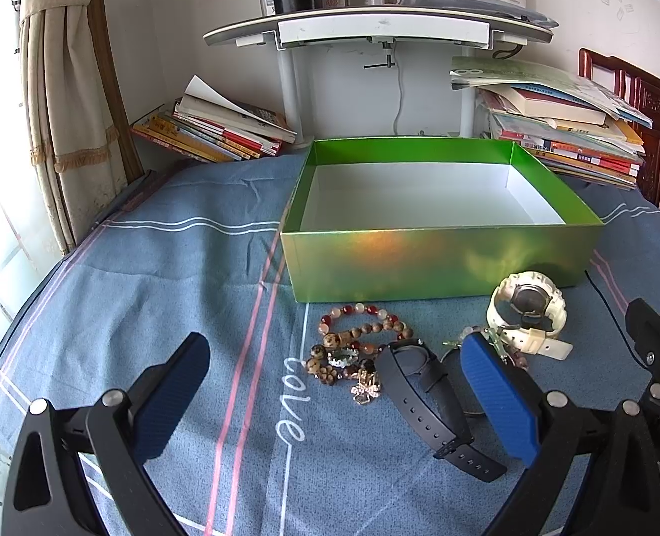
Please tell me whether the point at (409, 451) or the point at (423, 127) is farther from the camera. The point at (423, 127) is further.
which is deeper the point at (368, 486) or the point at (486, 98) Probably the point at (486, 98).
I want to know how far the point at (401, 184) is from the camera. I'd say 15.5 inches.
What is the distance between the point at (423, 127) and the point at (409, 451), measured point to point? Roughly 24.8 inches in a straight line.
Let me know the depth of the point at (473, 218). Approximately 13.0 inches.
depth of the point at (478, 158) About 14.1 inches.
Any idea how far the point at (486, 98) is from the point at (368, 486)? They're about 21.4 inches apart.
